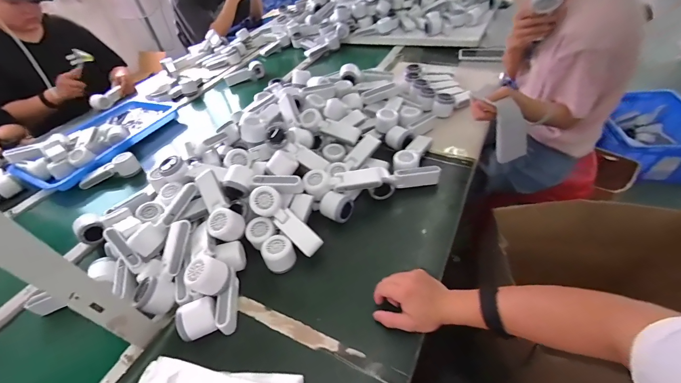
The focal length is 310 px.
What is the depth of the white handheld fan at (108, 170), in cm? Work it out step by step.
Endpoints: (78, 184), (141, 167)
True span ≈ 19.2 cm
Apparent span = sqrt((141 - 78)^2 + (184 - 167)^2) = 65 px
Distance = focal length * true span / apparent span = 310 * 19.2 / 65 = 91.6 cm
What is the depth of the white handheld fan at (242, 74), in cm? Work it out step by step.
Endpoints: (226, 84), (263, 65)
True span ≈ 17.4 cm
Apparent span = sqrt((263 - 226)^2 + (84 - 65)^2) = 42 px
Distance = focal length * true span / apparent span = 310 * 17.4 / 42 = 128.4 cm
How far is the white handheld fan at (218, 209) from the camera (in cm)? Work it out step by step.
Endpoints: (196, 176), (237, 240)
True span ≈ 15.4 cm
Apparent span = sqrt((237 - 196)^2 + (240 - 176)^2) = 76 px
Distance = focal length * true span / apparent span = 310 * 15.4 / 76 = 62.8 cm
